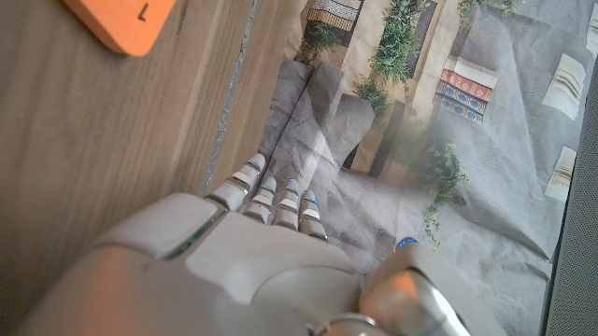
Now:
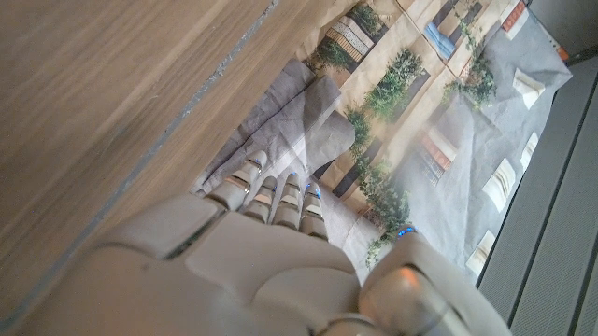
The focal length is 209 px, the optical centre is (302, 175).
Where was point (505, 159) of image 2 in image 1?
[565, 54]
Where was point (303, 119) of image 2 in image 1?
[314, 117]
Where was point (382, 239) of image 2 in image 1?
[437, 202]
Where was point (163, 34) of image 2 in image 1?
[162, 143]
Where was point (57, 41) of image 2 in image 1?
[87, 218]
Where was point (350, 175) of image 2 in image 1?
[381, 151]
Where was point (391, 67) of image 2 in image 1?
[388, 18]
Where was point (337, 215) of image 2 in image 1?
[381, 195]
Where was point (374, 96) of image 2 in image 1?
[379, 59]
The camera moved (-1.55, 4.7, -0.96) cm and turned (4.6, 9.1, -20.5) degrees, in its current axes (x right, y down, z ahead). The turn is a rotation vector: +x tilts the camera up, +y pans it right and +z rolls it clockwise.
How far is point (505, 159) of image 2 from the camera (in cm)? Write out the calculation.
In image 1: (565, 54)
Lens distortion: small, but non-square pixels can throw off triangulation
Estimated depth ≈ 66.5 cm
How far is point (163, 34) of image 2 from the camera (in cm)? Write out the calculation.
In image 1: (162, 143)
Lens distortion: small, but non-square pixels can throw off triangulation
Estimated depth ≈ 15.9 cm
